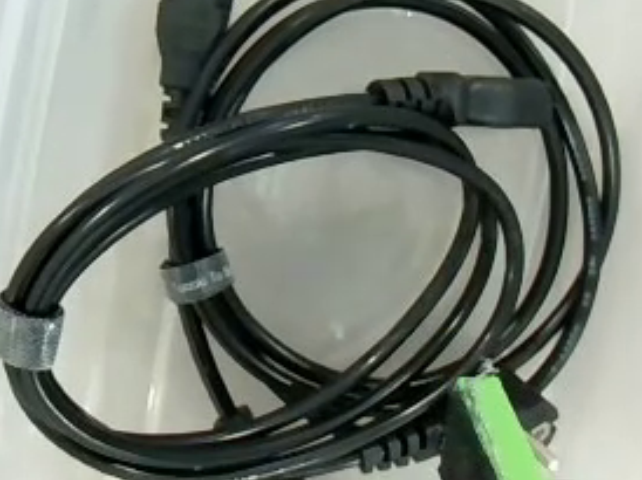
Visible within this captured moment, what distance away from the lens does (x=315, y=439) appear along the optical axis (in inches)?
9.79

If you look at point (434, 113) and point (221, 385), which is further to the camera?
point (221, 385)

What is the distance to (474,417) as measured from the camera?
13.8 cm

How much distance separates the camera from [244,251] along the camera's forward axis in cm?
29.3

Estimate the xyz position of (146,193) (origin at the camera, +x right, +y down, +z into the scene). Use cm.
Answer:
(-4.2, -1.1, 20.1)

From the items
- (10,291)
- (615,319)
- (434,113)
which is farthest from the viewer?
(615,319)

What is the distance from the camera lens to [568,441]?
0.316 metres

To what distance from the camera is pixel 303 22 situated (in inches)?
9.77

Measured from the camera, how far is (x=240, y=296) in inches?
10.53

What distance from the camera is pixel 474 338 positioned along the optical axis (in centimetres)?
28.7

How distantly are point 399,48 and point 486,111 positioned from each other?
4.8 cm

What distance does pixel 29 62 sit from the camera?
181 millimetres

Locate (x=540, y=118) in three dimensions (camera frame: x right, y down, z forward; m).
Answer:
(0.070, -0.037, 0.262)

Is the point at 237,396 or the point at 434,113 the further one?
the point at 237,396

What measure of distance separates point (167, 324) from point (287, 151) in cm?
10.2

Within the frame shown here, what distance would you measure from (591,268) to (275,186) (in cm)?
11.2

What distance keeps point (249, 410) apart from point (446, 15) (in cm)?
14.4

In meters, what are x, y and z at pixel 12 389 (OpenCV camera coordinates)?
(-0.084, 0.042, 0.221)

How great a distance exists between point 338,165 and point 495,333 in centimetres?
7.9

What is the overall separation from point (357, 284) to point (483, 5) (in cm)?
10.5

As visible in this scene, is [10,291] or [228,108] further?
[228,108]

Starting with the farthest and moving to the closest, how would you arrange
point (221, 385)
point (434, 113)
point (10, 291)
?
point (221, 385) → point (434, 113) → point (10, 291)

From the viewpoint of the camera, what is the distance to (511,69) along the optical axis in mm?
267
